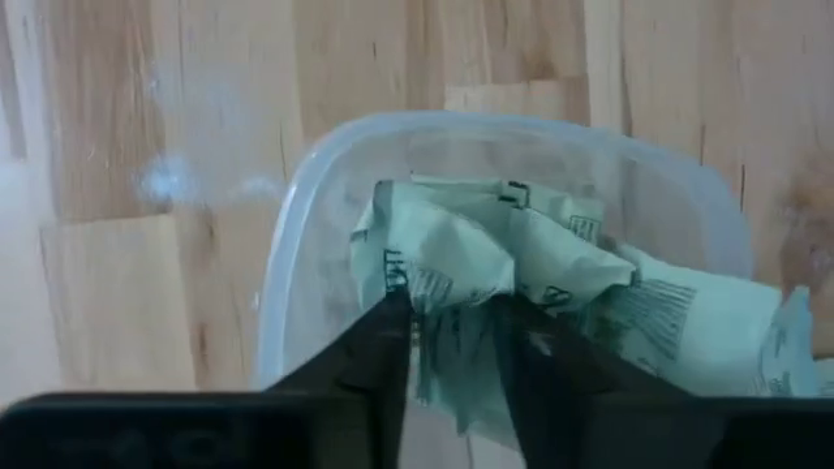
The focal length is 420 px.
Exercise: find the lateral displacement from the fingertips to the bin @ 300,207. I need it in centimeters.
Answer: left: 4.8
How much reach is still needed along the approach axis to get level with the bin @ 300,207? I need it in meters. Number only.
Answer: 0.030
